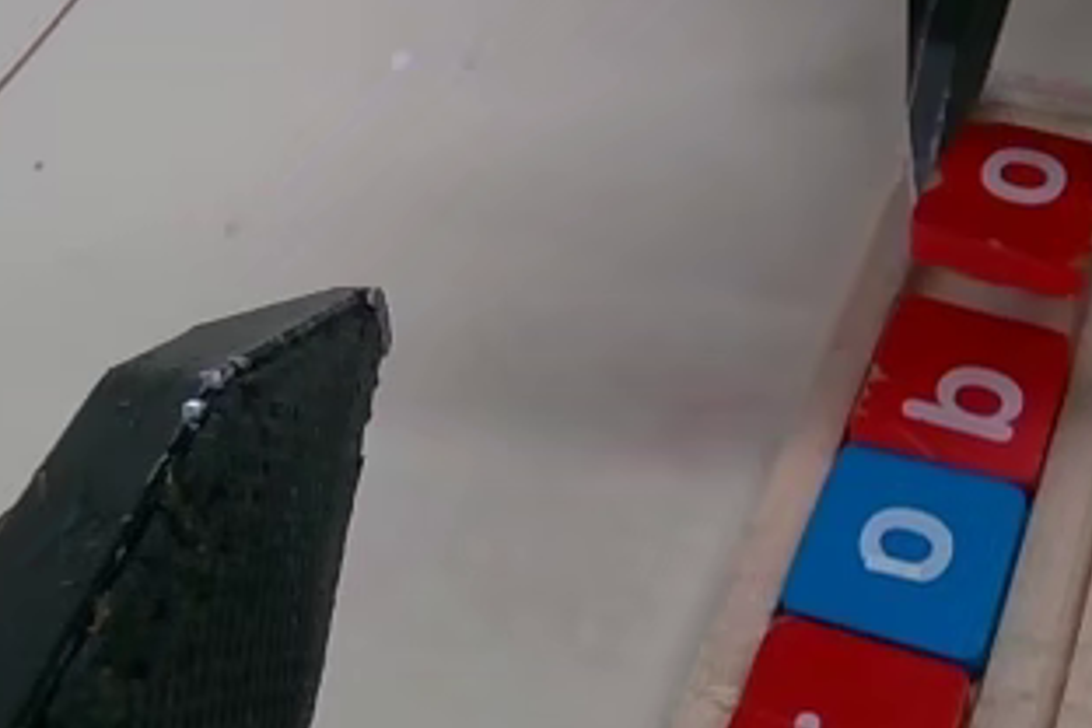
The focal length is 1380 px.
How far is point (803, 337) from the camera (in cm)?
24.4
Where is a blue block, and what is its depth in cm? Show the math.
Pixel: (908, 561)
Opposite edges: (814, 519), (1006, 584)
Span in pixels = √((1006 − 814)² + (584 − 519)²) = 203 px
Real span ≈ 3.1 cm
Distance from the camera = focal length × real span / span in pixels = 1380 × 3.1 / 203 = 21.1 cm
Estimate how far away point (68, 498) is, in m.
0.067
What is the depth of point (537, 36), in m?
0.305
